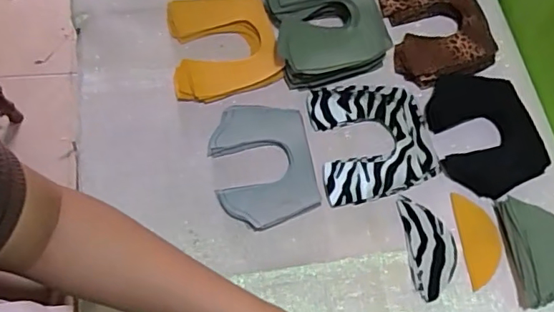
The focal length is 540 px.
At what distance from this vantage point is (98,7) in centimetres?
72.2

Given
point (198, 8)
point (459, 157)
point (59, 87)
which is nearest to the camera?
point (459, 157)

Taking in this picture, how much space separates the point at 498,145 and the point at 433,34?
19.0cm

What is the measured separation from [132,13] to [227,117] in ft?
0.697

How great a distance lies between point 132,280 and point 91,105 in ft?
1.184

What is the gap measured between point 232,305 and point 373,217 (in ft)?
0.977

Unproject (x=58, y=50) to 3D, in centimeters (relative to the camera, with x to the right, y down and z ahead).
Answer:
(-62.1, -30.0, 152.4)

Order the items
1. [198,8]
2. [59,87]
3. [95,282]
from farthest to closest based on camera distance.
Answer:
[59,87] → [198,8] → [95,282]

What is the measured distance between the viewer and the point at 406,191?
642mm

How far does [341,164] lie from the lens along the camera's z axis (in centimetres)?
64.2

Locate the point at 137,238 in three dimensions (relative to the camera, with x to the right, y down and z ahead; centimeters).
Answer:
(-9.9, 5.9, 38.1)

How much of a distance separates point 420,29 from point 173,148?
387 mm

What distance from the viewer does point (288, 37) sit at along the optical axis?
688 mm

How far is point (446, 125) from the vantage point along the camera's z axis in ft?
2.321

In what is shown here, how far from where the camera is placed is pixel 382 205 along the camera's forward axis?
2.077 ft

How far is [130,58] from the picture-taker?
701 mm

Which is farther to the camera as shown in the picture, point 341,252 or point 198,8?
point 198,8

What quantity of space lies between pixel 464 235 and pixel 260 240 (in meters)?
0.239

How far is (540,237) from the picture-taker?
60.4 centimetres

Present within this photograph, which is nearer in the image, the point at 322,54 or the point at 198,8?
the point at 322,54

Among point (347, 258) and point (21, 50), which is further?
point (21, 50)

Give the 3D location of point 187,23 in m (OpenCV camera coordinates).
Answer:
(-0.119, -0.178, 0.718)

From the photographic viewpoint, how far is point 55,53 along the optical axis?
1518 millimetres
